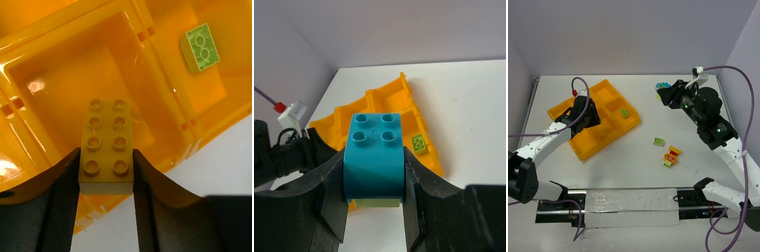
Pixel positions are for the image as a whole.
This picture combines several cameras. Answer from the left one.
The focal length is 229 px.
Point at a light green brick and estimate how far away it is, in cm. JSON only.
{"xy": [201, 47], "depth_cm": 26.3}
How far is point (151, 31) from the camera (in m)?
0.187
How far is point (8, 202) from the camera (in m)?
0.063
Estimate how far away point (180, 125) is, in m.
0.206
